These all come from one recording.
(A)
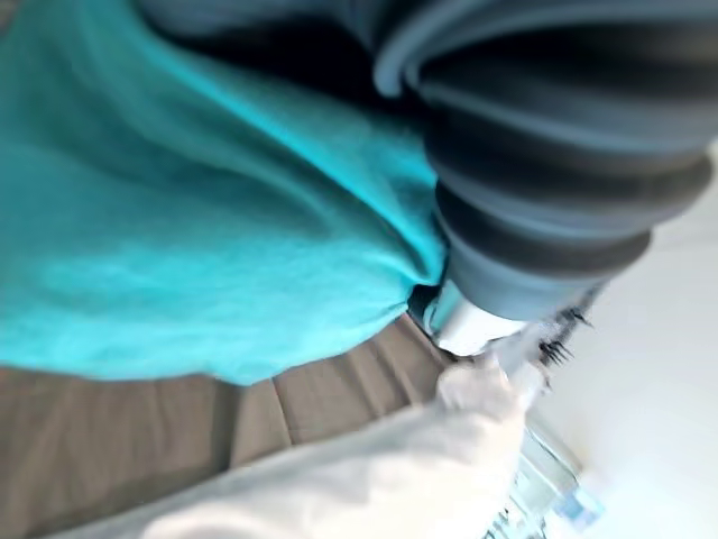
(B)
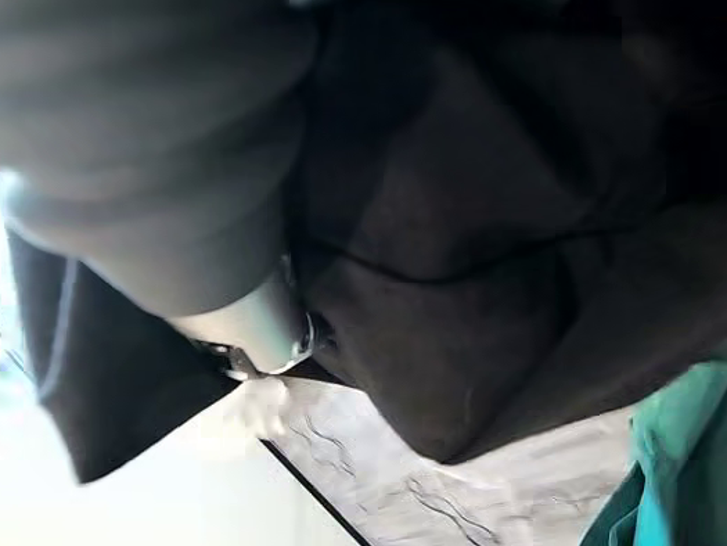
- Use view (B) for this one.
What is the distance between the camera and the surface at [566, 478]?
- Approximately 45.9 inches
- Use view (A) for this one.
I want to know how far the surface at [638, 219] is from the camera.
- Approximately 2.8 inches
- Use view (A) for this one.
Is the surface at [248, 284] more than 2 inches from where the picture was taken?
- Yes
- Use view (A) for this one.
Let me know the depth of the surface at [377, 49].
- Approximately 2.6 inches
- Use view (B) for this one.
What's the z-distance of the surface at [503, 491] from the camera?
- Approximately 51.6 inches
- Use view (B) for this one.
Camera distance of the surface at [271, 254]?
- Approximately 3.7 inches
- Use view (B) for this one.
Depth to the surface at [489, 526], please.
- Approximately 56.2 inches
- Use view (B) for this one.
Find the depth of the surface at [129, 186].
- Approximately 2.7 inches
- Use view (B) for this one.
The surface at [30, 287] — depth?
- Approximately 4.0 inches
